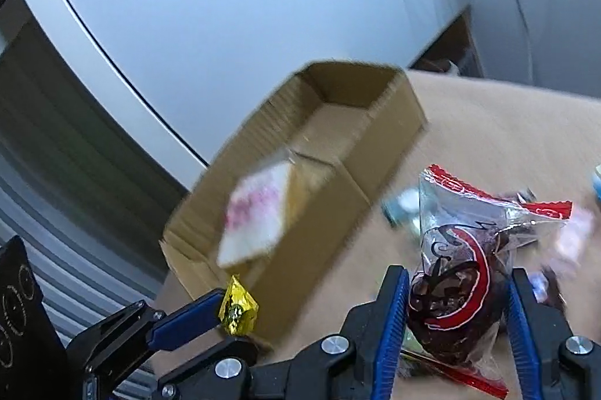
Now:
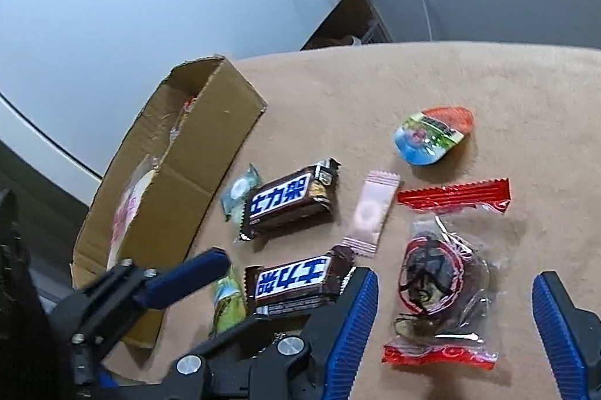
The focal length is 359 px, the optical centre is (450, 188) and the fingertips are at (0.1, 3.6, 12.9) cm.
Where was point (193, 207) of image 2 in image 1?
[351, 211]
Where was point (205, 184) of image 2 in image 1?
[366, 189]
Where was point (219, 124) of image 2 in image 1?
[391, 133]
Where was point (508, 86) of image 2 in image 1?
out of view
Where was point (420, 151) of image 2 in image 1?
out of view
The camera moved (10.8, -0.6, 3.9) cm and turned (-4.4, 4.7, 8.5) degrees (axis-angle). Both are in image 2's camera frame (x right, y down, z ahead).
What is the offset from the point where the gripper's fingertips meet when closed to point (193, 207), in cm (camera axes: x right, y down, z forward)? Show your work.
Match in image 1: (351, 211)
Lens distortion: too large to triangulate
Estimated depth ≈ 23.6 cm
Right of the camera ≈ -20.9 cm
Down from the camera ≈ 1.6 cm
From the fingertips = (right, down, depth) − fingertips = (-20.9, 1.6, 23.6) − (0.1, 3.6, 12.9) = (-21.0, -2.0, 10.7) cm
Between the fingers? no
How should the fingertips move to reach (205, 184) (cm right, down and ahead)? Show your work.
Match in image 1: (366, 189)
Lens distortion: too large to triangulate
Estimated depth ≈ 24.4 cm
Right of the camera ≈ -20.1 cm
Down from the camera ≈ -0.3 cm
From the fingertips = (right, down, depth) − fingertips = (-20.1, -0.3, 24.4) − (0.1, 3.6, 12.9) = (-20.2, -3.9, 11.5) cm
Between the fingers? no
